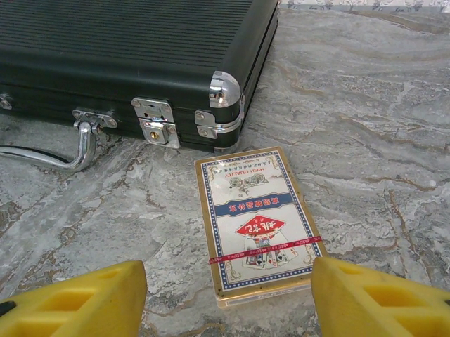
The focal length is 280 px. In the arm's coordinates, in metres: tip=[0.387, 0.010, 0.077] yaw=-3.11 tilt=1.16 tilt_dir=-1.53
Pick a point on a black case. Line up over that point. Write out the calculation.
Black case: pixel (126, 56)
Spot straight below the gripper: (233, 316)
Offset right in the image ≈ -0.063 m
Offset up in the image ≈ 0.139 m
Image right, in the arm's axes = (cos(yaw), sin(yaw)) = (cos(-3.11), sin(-3.11)) = (-1.000, -0.032)
Image up, in the arm's axes = (-sin(yaw), cos(yaw)) = (0.032, -1.000)
Move = offset right × image right + offset up × image up = -0.063 × (-1.000, -0.032) + 0.139 × (0.032, -1.000) = (0.067, -0.137) m
Target = tip + move = (0.387, 0.010) + (0.067, -0.137) = (0.454, -0.127) m
Distance to move = √(0.067² + (-0.137)²) = 0.153 m
Lined up to begin with (within 0.02 m)? 0.153 ≥ 0.02, so no
